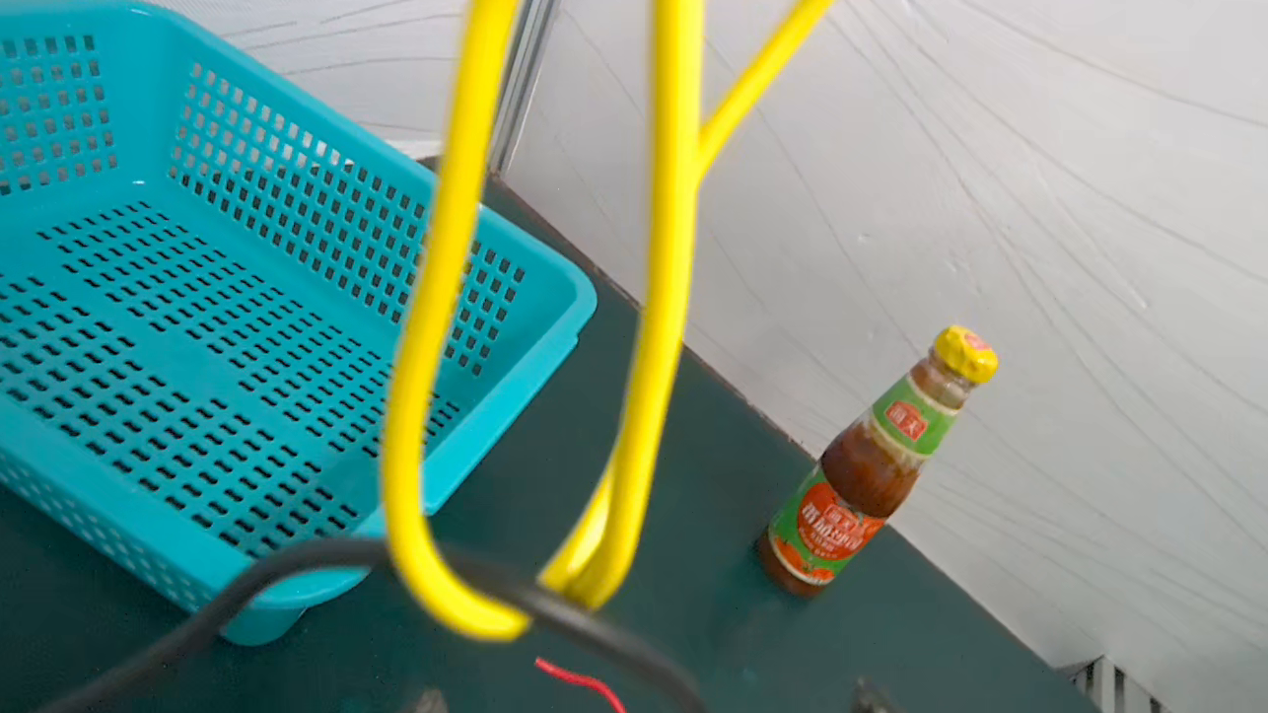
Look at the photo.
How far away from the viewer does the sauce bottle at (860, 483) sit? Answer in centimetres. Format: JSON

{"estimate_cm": 38.4}

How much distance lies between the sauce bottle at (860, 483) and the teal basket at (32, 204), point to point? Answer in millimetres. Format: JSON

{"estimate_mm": 510}

